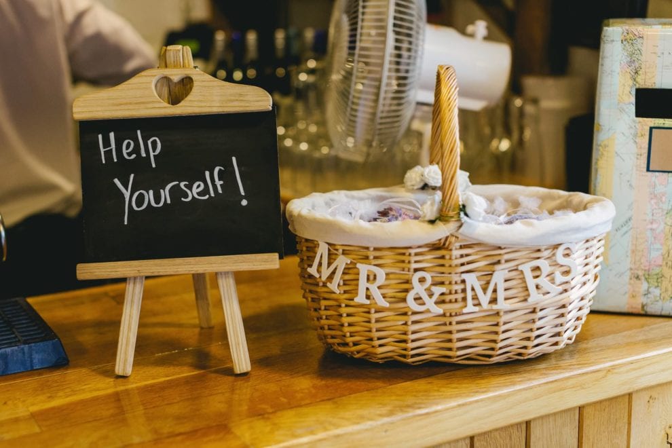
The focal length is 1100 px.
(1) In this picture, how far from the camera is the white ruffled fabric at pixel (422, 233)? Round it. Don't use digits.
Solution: One hundred six centimetres.
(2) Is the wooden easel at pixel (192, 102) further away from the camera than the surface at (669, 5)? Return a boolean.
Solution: False
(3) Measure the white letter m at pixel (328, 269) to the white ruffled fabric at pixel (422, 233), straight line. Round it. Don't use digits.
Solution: Eleven centimetres.
